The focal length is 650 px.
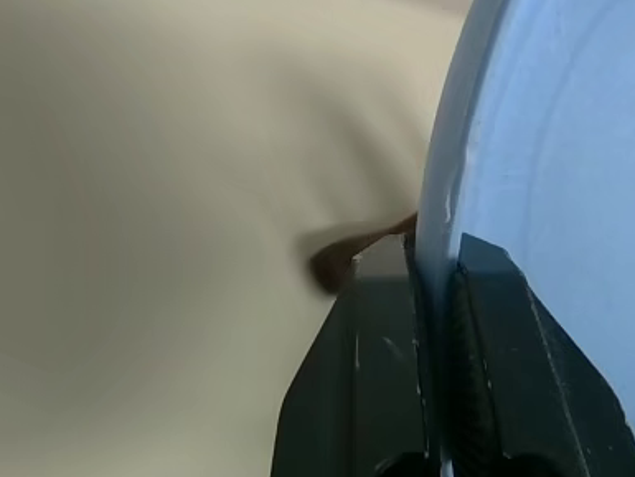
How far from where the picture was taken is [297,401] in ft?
0.221

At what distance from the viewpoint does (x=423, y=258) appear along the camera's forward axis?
0.274 ft

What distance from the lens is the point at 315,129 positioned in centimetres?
37.5

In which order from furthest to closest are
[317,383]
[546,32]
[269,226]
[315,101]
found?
[315,101]
[269,226]
[546,32]
[317,383]

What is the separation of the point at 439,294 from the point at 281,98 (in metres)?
0.299

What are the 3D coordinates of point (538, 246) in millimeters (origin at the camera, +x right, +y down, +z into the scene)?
(42, 2, 120)

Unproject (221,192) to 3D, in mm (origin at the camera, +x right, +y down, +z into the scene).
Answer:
(-43, -21, 299)

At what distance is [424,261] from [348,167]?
0.989 ft

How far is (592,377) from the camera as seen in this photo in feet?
0.224

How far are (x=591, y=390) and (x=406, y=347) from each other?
0.020 m

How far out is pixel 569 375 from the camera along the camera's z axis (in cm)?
6.8

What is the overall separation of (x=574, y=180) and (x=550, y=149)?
10 mm

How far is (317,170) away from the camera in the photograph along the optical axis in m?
0.358

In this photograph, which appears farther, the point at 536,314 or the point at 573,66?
the point at 573,66

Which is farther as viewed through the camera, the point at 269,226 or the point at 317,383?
the point at 269,226

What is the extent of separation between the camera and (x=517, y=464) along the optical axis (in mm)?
62

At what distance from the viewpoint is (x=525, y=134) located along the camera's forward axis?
11.1cm

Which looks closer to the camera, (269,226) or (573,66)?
(573,66)

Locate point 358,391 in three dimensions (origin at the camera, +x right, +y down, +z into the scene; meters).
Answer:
(0.004, 0.015, 0.067)

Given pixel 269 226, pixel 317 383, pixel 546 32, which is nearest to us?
pixel 317 383

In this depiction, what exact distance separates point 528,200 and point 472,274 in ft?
0.141

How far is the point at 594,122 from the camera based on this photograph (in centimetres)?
12.1
